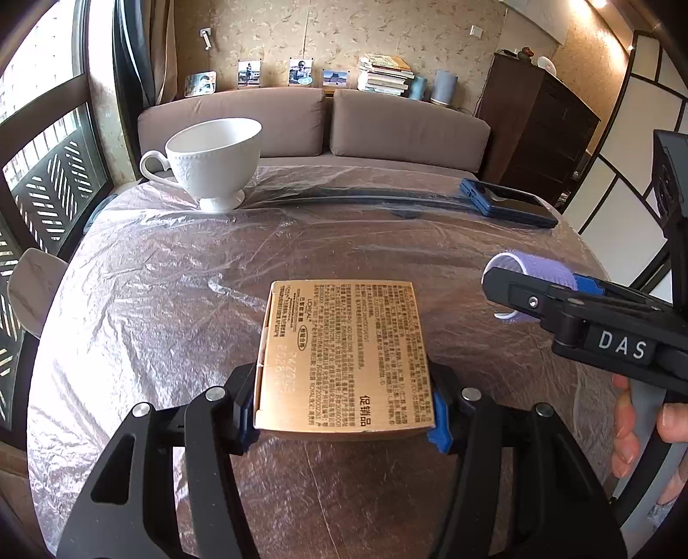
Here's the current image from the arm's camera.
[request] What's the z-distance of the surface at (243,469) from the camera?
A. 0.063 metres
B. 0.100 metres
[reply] B
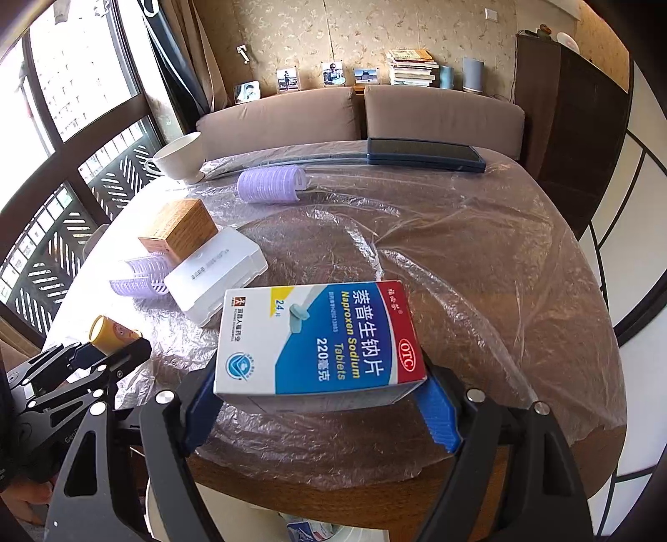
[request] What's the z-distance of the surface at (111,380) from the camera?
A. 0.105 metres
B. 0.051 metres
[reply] A
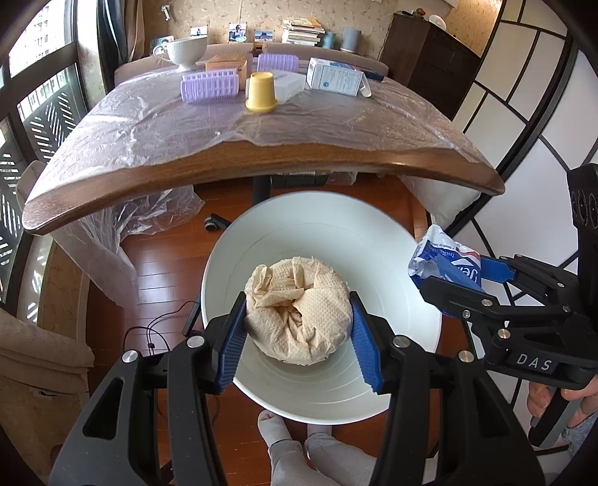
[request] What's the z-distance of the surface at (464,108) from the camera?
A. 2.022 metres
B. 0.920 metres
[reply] B
